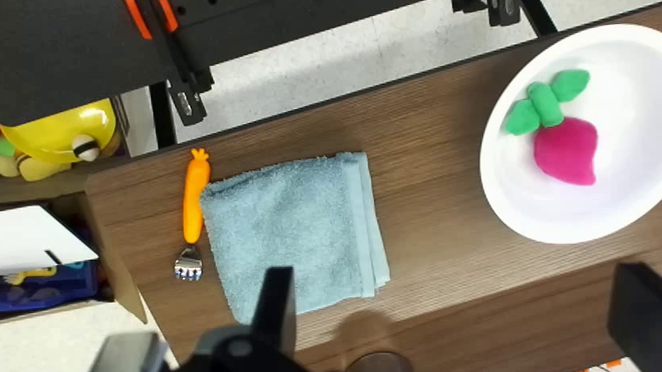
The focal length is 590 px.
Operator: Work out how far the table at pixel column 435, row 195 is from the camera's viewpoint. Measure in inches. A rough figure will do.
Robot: 24 in
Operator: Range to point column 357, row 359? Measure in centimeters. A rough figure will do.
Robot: 70 cm
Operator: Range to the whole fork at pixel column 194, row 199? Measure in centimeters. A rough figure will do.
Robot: 55 cm
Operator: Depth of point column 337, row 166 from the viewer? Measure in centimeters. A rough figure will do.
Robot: 53 cm
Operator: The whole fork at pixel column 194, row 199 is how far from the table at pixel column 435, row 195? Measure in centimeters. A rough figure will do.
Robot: 24 cm
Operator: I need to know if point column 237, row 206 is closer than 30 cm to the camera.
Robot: no
